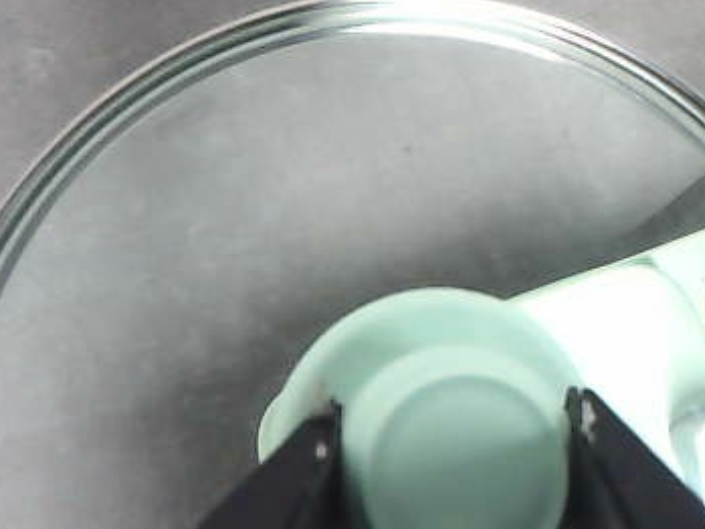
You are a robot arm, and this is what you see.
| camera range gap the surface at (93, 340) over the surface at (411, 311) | 287 millimetres |
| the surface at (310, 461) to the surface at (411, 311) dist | 24 millimetres |
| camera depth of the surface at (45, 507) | 393 millimetres |
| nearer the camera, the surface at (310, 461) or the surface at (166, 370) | the surface at (310, 461) |
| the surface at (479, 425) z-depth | 107 millimetres |
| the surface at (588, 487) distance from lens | 102 millimetres |
